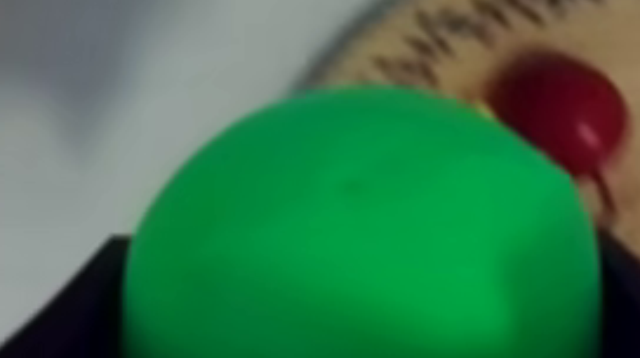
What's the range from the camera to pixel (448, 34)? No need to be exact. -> Close to 36cm.
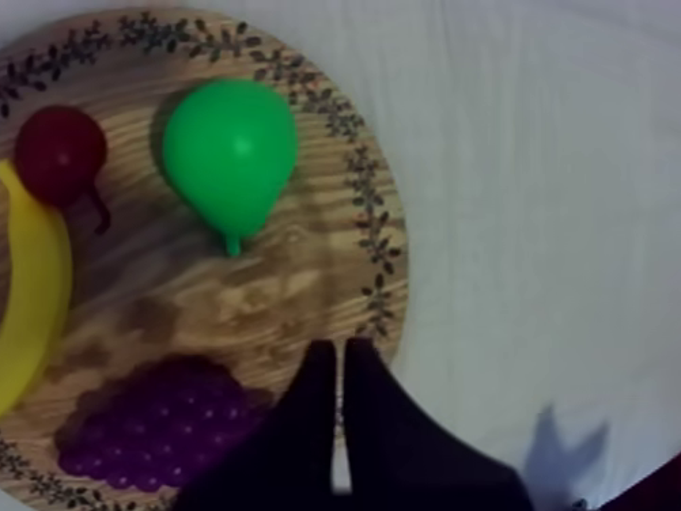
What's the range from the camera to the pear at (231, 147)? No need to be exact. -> Close to 24cm.
